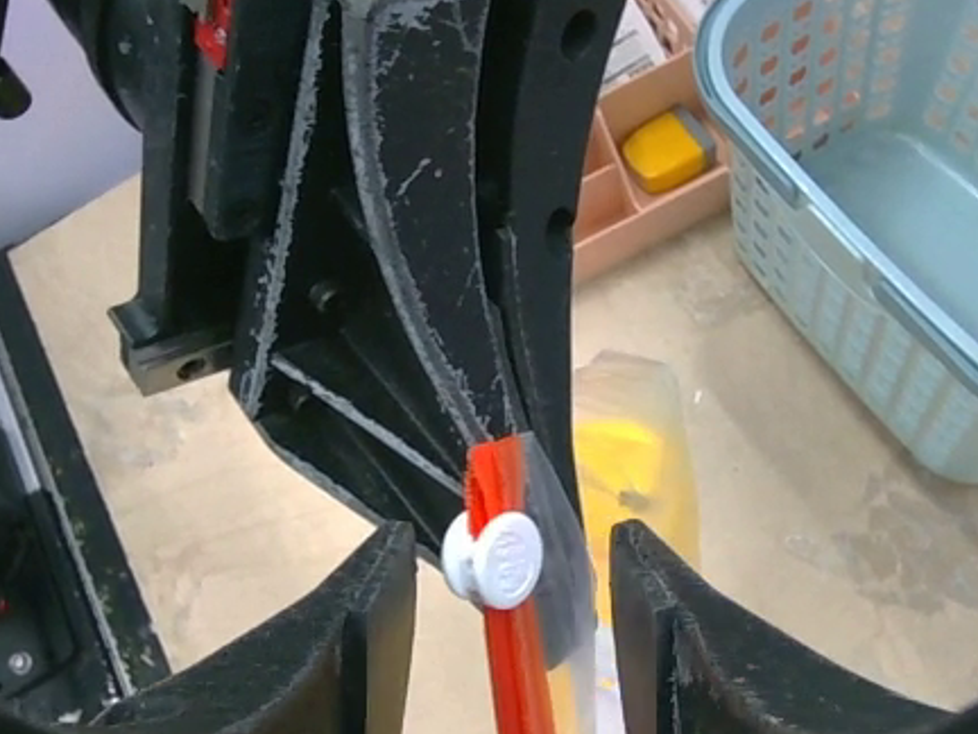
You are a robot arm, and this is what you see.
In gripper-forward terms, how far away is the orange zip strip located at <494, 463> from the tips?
0.9 centimeters.
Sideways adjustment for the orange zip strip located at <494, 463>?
Left: 0.3 centimeters.
